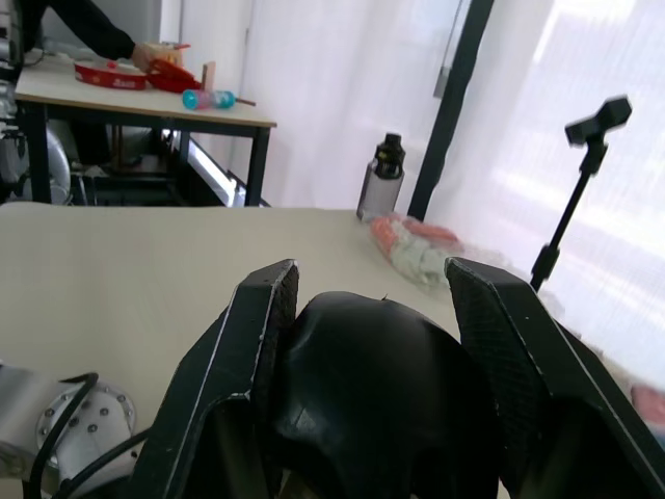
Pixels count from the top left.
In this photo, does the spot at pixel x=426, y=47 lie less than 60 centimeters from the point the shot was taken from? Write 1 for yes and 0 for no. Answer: 0
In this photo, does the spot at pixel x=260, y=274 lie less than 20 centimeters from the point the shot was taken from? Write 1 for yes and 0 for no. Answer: 1
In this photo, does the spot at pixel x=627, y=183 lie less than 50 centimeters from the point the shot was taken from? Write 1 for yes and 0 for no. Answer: 0
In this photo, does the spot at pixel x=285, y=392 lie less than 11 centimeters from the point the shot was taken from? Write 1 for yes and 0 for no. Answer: 1
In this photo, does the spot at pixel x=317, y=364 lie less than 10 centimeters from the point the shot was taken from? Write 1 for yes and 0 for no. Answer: 1
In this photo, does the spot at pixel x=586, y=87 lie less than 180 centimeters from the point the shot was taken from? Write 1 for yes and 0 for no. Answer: 1
